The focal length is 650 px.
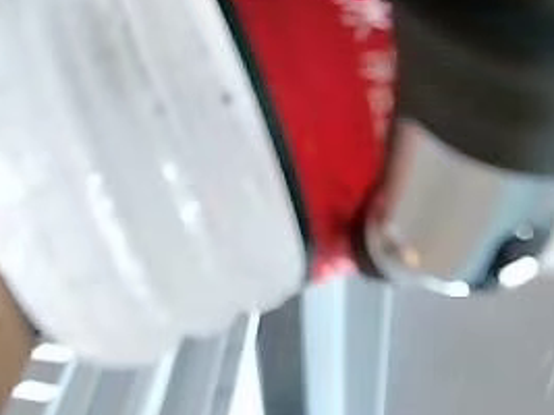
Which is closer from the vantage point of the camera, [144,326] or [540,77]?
[540,77]

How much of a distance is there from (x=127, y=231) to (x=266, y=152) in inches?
0.87

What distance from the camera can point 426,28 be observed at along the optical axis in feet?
0.202

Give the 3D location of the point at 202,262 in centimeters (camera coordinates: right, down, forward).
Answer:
(-1.1, 0.8, 9.2)

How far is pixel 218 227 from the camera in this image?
0.091m

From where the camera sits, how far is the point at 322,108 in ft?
0.297

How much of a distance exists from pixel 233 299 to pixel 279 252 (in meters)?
0.010

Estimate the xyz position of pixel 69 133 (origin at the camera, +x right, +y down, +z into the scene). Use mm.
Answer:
(-28, -10, 85)

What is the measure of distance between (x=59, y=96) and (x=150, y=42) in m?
0.015

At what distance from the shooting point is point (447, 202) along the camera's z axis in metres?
0.082

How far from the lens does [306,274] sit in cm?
10.0

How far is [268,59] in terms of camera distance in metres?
0.089

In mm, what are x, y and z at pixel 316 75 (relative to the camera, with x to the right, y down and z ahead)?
(5, -18, 90)

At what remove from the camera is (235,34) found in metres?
0.088

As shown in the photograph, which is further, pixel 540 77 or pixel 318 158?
pixel 318 158

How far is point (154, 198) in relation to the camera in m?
0.087

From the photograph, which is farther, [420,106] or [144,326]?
[144,326]

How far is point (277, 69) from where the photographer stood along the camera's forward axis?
0.291 feet

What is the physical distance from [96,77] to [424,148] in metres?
0.043

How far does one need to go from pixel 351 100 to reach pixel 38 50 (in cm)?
4.4
